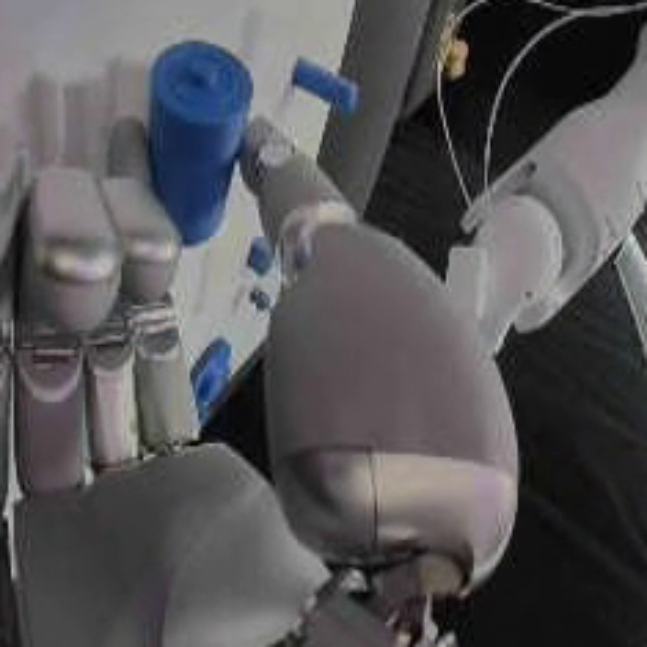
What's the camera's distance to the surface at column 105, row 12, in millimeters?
About 87 millimeters

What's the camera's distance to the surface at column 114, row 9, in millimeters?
About 89 millimeters

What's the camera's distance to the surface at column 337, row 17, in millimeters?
About 248 millimeters

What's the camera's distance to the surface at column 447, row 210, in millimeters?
About 2129 millimeters

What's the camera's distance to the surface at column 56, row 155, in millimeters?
About 98 millimeters

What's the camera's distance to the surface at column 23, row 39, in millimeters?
About 67 millimeters

